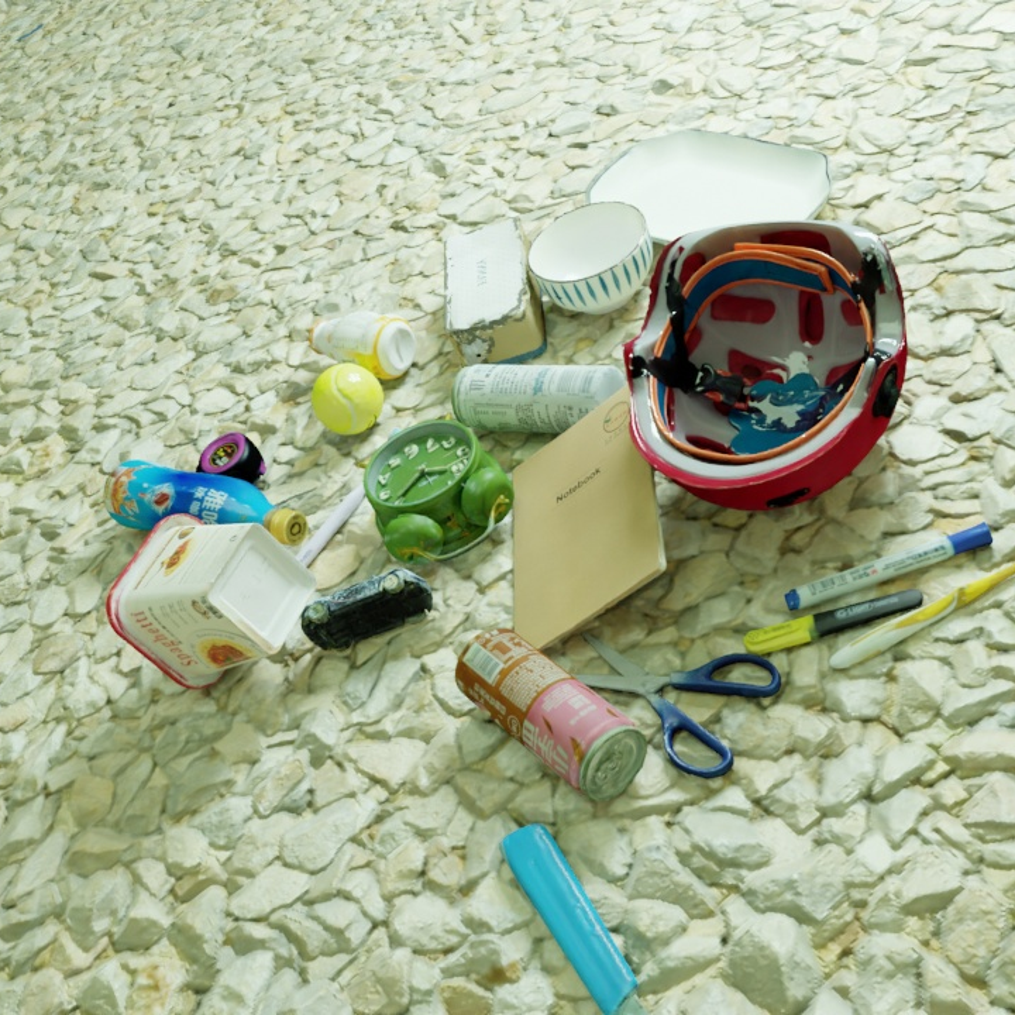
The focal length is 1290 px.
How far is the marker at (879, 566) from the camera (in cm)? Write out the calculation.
Edges: (786, 602), (990, 532)
True size parallel to the image plane ≈ 14.9 cm
Apparent size = sqrt((990 - 786)^2 + (602 - 532)^2) = 216 px
Distance = focal length * true size / apparent size = 1290 * 14.9 / 216 = 89.0 cm
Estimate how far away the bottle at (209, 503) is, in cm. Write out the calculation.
Edges: (107, 489), (308, 526)
True size parallel to the image plane ≈ 18.0 cm
Apparent size = sqrt((308 - 107)^2 + (526 - 489)^2) = 204 px
Distance = focal length * true size / apparent size = 1290 * 18.0 / 204 = 113.8 cm
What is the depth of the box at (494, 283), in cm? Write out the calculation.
Edges: (495, 222), (494, 363)
True size parallel to the image plane ≈ 13.5 cm
Apparent size = sqrt((495 - 494)^2 + (363 - 222)^2) = 141 px
Distance = focal length * true size / apparent size = 1290 * 13.5 / 141 = 123.5 cm
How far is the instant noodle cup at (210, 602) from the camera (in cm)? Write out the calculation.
Edges: (265, 527), (151, 663)
True size parallel to the image plane ≈ 13.7 cm
Apparent size = sqrt((265 - 151)^2 + (663 - 527)^2) = 177 px
Distance = focal length * true size / apparent size = 1290 * 13.7 / 177 = 99.8 cm
